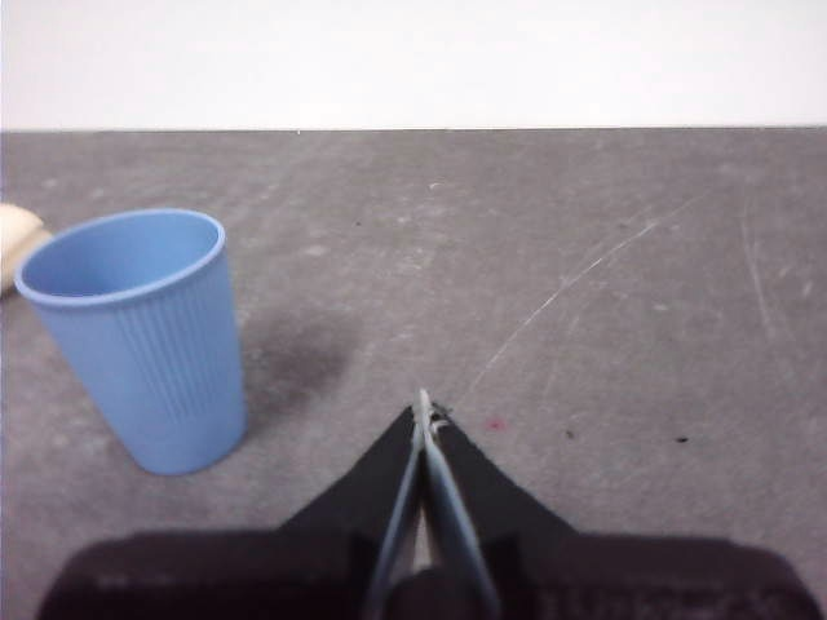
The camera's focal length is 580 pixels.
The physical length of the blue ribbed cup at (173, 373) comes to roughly 4.9 inches.
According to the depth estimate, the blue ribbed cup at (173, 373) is 9.6 inches from the camera.
